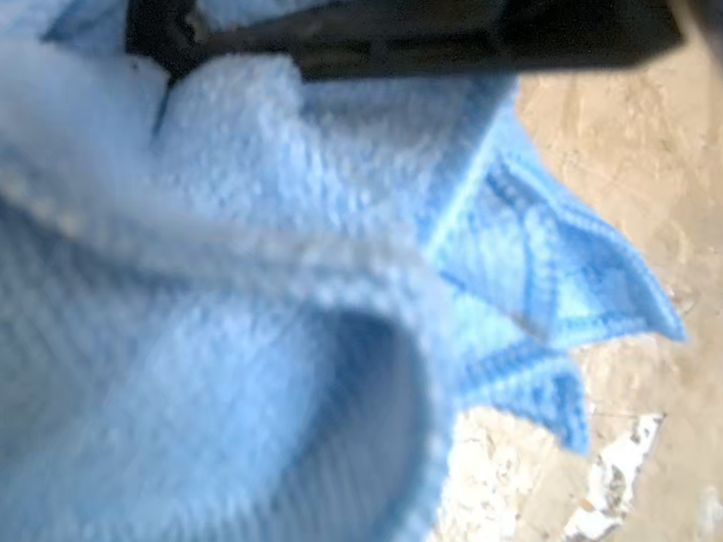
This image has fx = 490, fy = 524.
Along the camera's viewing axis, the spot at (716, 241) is 14.3 cm out.
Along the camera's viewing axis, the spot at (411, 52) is 6.4 cm out.
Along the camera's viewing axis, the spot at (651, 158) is 14.2 cm out.
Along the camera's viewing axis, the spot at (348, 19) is 6.6 cm out.
